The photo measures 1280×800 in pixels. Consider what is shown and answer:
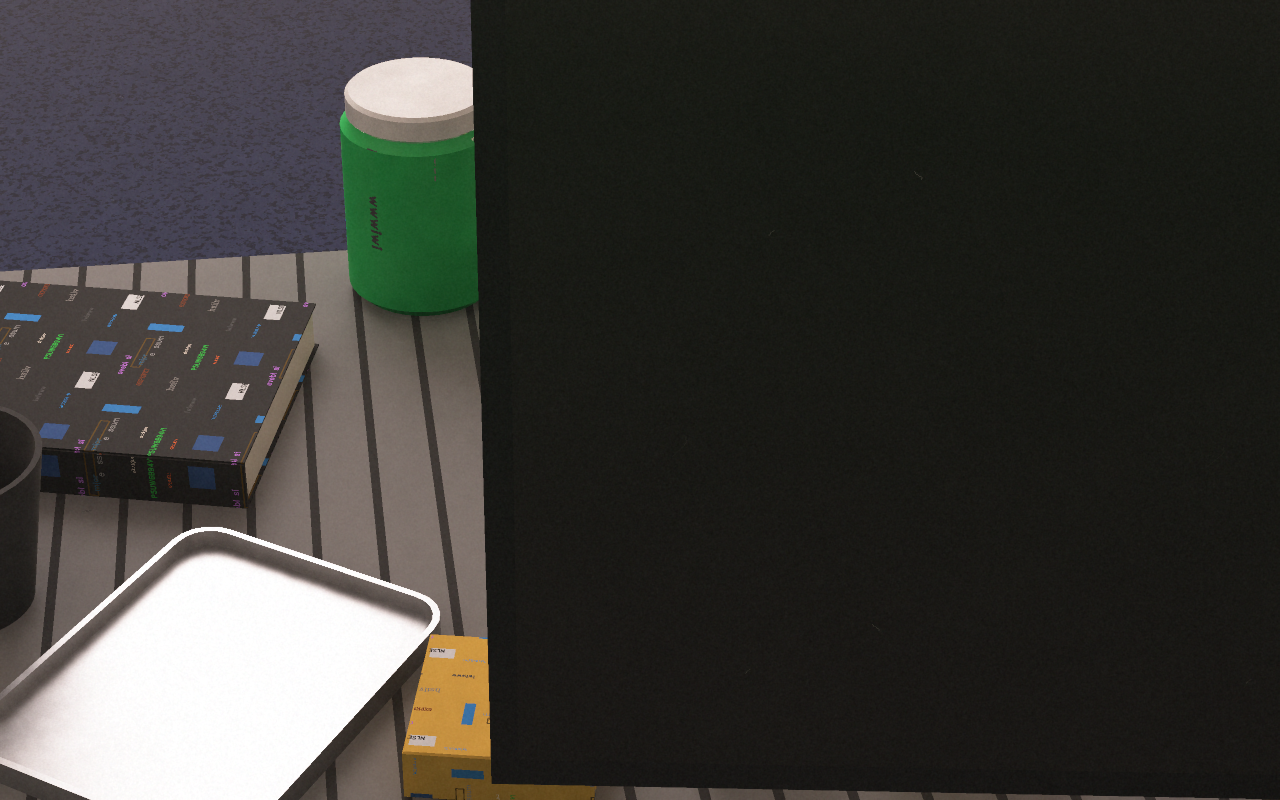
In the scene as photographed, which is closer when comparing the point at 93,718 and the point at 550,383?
the point at 550,383

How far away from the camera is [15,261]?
258.1 cm

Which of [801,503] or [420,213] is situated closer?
[801,503]

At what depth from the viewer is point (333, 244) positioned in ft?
8.613

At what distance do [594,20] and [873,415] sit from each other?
0.146 metres

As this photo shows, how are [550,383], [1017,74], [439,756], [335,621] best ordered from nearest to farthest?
[1017,74]
[550,383]
[439,756]
[335,621]

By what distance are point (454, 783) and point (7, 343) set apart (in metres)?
0.397

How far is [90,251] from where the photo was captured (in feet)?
8.540

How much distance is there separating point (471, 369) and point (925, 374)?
58.7 cm

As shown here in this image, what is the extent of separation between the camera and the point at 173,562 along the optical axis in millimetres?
1065

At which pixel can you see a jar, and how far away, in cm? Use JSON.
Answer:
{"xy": [411, 185], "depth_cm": 120.8}

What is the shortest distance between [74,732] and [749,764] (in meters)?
0.360

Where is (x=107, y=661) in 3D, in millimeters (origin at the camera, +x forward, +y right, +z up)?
(1005, -235, -115)

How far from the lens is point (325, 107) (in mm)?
2920

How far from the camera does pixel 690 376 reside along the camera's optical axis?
2.145ft

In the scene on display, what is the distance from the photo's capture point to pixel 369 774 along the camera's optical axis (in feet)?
3.123

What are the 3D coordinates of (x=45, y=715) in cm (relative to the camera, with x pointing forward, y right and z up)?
(97.5, -25.4, -13.5)

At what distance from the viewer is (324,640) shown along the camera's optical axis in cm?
102.0
